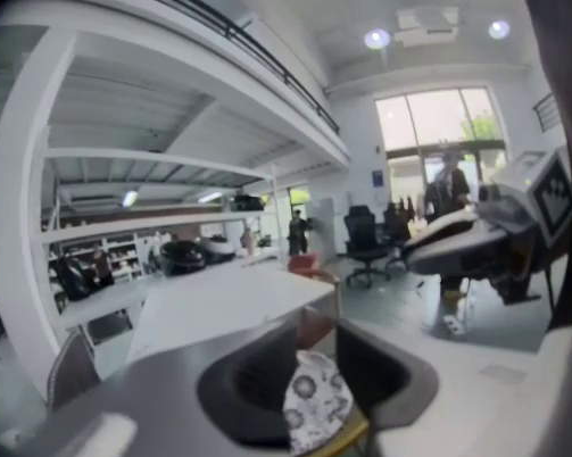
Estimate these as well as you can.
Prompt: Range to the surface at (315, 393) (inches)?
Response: 16.1

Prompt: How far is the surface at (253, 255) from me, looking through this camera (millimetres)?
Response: 1559

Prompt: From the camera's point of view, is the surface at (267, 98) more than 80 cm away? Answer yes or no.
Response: Yes

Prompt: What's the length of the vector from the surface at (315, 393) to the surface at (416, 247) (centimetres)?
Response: 57.9

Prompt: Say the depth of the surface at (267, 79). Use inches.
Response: 60.0

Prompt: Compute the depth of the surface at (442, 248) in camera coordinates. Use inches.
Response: 4.5

